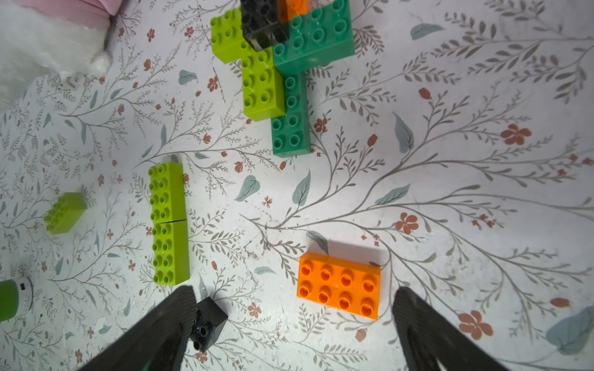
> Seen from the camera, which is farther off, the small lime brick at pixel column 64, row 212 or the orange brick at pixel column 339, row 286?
The small lime brick.
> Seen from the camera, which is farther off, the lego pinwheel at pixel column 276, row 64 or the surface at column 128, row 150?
The surface at column 128, row 150.
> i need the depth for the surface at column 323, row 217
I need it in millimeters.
Its depth is about 192 mm.
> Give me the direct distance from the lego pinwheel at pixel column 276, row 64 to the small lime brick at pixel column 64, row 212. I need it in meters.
0.386 m or so.
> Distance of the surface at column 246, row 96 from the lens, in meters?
Around 0.180 m.
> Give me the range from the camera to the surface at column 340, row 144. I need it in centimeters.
Roughly 18.9 cm.
